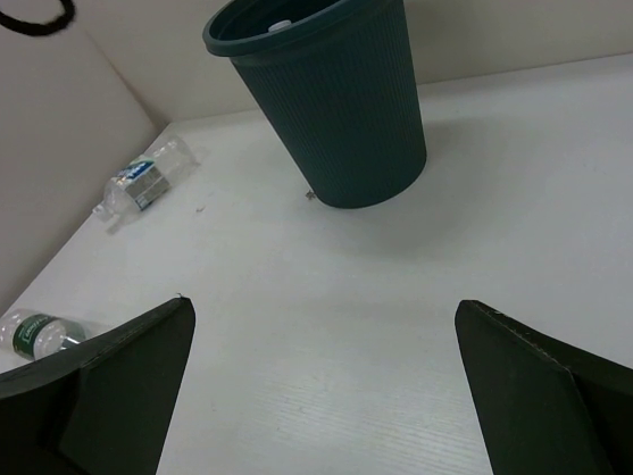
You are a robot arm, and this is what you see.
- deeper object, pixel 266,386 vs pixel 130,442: Pixel 266,386.
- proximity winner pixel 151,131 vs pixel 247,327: Pixel 247,327.
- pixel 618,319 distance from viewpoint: 357 mm.
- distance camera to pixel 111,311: 622 mm.
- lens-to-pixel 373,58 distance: 448 mm.
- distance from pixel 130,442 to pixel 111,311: 575 mm.
